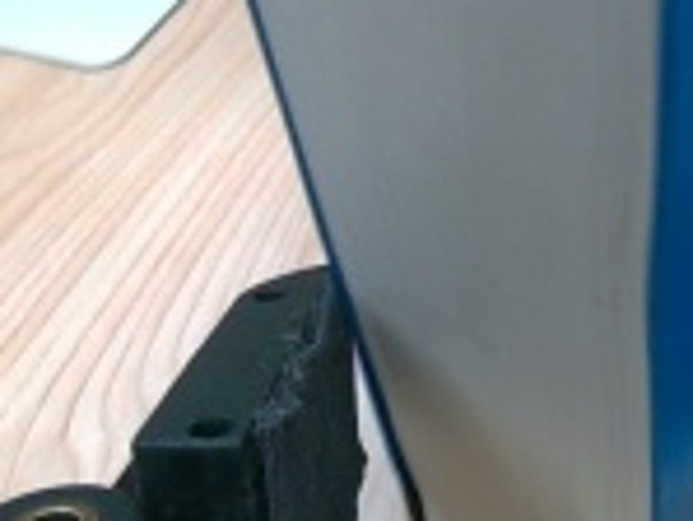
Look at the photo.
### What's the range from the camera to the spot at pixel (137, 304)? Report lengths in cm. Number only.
23.3

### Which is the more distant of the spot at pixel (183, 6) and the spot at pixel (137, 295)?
spot at pixel (183, 6)

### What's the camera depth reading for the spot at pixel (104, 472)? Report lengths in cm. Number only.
20.3

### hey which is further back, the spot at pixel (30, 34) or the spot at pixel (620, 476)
spot at pixel (30, 34)

